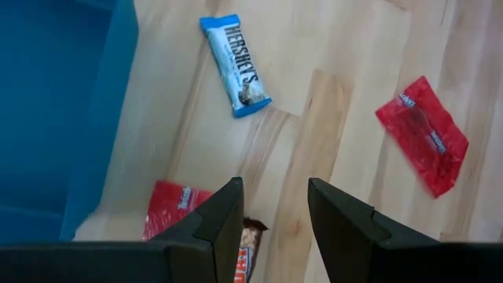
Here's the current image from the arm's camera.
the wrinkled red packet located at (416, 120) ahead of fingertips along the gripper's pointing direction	5.7 in
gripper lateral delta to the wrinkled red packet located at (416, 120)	5.9 in to the right
